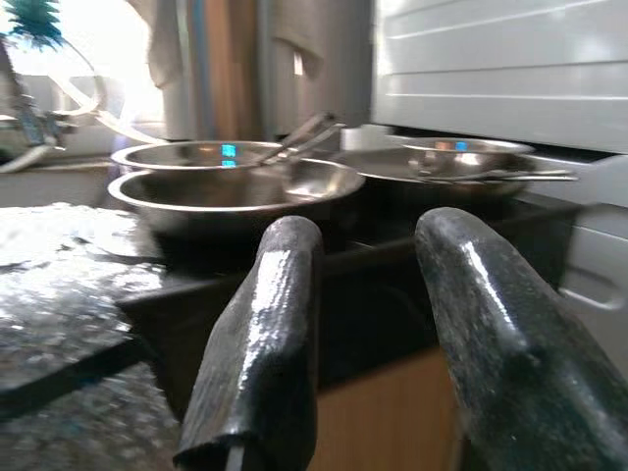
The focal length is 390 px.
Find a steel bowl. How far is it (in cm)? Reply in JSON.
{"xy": [262, 195], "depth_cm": 29.6}
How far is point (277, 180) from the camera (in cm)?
30.7
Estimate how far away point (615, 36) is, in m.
0.355
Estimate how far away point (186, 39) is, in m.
0.457
